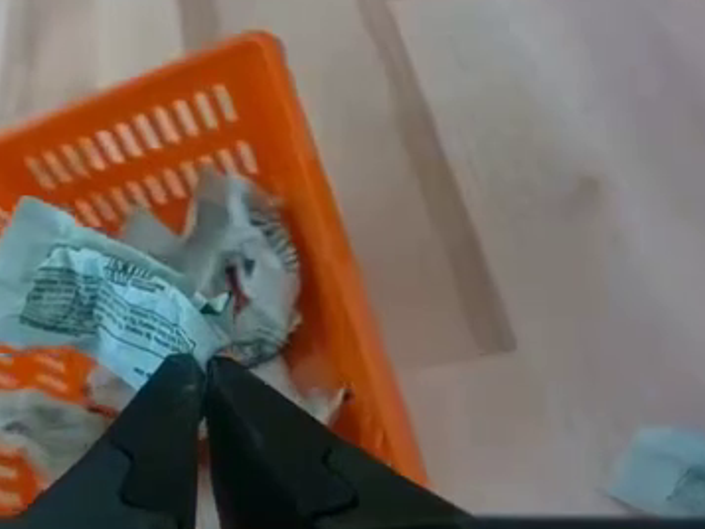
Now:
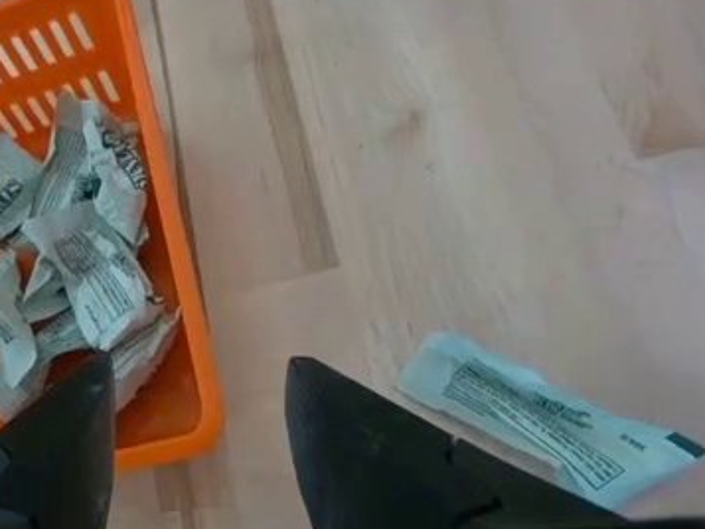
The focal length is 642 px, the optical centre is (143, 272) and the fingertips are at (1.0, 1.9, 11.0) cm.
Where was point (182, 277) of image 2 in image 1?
[358, 352]
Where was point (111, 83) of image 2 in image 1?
[252, 155]
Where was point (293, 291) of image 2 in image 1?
[464, 374]
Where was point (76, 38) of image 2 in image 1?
[220, 110]
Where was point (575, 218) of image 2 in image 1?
out of view
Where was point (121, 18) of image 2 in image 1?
[278, 87]
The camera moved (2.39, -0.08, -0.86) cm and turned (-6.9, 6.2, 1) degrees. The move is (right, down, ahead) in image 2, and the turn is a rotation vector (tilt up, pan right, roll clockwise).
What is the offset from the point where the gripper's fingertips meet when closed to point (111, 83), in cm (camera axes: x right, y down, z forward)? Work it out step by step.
In image 1: (252, 155)
Lens distortion: small
Corrected for the turn = (252, 155) rotated by (6.9, -6.2, -1) degrees = (181, 74)
Shift in x = 181 - 111 = 70 px
Pixels from centre = 181 - 143 = 38 px
Depth = (focal length × move right - pixels from centre × move ahead) / shift = (642 × 2.39 - 38 × (-0.86)) / 70 = (1534.38 - (-32.68)) / 70 = 1567.06 / 70 = 22.4 cm
Right of the camera = (x - centre x) × depth / focal length = (111 - 143) × 22.4 / 642 = -1.1 cm
Down from the camera = (y - centre y) × depth / focal length = (83 - 272) × 22.4 / 642 = -6.6 cm
Offset = (right, down, depth) - fingertips = (-1.1, -6.6, 22.4) - (1.0, 1.9, 11.0) = (-2.1, -8.5, 11.4) cm
If I closed now, would that point be between the fingertips? no
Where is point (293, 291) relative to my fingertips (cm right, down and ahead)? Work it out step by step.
In image 1: (464, 374)
Lens distortion: small
Corrected for the turn = (464, 374) rotated by (6.9, -6.2, -1) degrees = (379, 288)
Shift in x = 379 - 293 = 86 px
Pixels from centre = 379 - 143 = 236 px
Depth = (focal length × move right - pixels from centre × move ahead) / shift = (642 × 2.39 - 236 × (-0.86)) / 86 = (1534.38 - (-202.96)) / 86 = 1737.34 / 86 = 20.2 cm
Right of the camera = (x - centre x) × depth / focal length = (293 - 143) × 20.2 / 642 = 4.7 cm
Down from the camera = (y - centre y) × depth / focal length = (291 - 272) × 20.2 / 642 = 0.6 cm
Offset = (right, down, depth) - fingertips = (4.7, 0.6, 20.2) - (1.0, 1.9, 11.0) = (3.7, -1.3, 9.2) cm
If I closed now, would that point be between the fingertips? no
